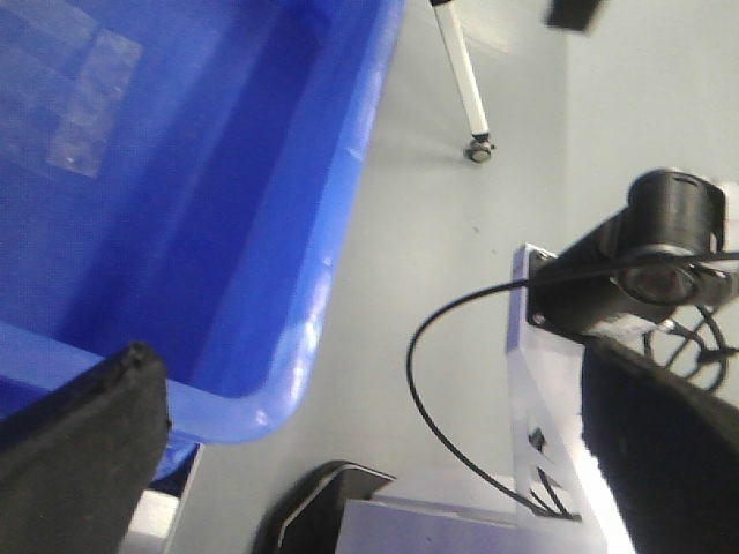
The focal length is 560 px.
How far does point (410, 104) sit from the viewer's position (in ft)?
5.483

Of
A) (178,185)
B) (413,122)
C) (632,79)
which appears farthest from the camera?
(632,79)

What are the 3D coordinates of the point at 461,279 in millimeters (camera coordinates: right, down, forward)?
(232, 73, 1445)

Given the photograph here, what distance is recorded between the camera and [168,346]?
352 millimetres

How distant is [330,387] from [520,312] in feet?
2.487

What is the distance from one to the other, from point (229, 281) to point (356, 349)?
0.885m

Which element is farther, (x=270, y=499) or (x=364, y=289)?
(x=364, y=289)

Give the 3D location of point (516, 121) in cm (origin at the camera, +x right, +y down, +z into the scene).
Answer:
(46.2, -40.9, 179.3)

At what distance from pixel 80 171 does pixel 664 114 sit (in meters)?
2.184

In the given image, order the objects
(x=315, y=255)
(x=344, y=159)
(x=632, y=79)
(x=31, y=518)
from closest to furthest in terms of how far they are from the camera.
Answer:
(x=31, y=518), (x=315, y=255), (x=344, y=159), (x=632, y=79)

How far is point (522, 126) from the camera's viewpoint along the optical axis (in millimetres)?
1794

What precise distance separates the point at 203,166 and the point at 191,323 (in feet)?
0.404

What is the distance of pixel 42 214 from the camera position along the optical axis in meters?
0.349

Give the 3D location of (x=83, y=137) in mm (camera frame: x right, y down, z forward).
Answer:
(-193, -76, 385)

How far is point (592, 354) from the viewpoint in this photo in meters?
0.104

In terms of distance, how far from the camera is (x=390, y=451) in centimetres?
116.7

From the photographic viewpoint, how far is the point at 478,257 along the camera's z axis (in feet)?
4.916

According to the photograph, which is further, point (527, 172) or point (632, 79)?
point (632, 79)

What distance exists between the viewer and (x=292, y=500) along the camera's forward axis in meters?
1.051

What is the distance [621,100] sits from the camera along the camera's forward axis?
2036 mm

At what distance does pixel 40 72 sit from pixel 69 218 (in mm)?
112

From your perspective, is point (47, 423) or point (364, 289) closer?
point (47, 423)

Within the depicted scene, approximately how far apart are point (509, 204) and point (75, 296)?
1.424 m
